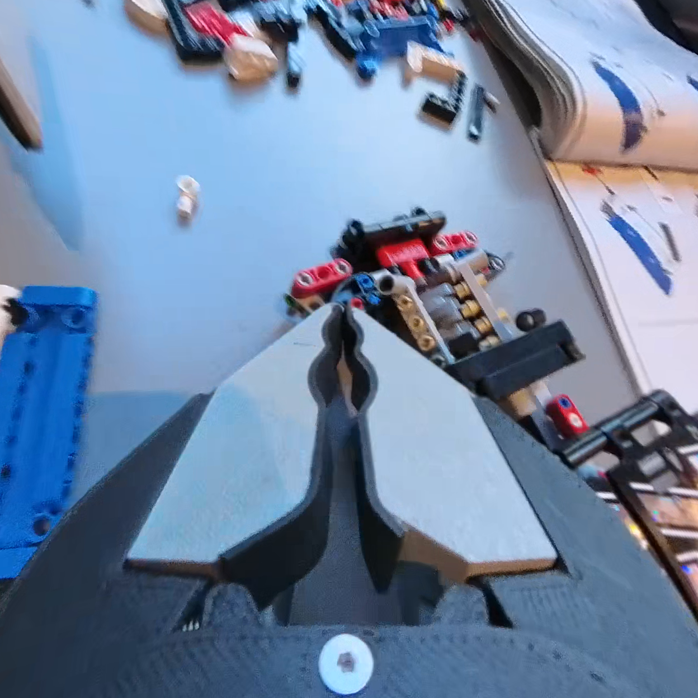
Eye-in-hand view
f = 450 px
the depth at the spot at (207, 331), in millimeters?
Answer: The spot at (207, 331) sits about 172mm away.
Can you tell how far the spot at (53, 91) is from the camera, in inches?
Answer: About 7.6in from the camera.
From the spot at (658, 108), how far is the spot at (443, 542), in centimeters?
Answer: Approximately 32.1cm.
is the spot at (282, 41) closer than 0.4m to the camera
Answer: yes
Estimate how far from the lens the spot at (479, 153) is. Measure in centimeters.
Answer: I'd estimate 26.7cm.
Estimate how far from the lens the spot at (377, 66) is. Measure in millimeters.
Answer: Roughly 258mm.
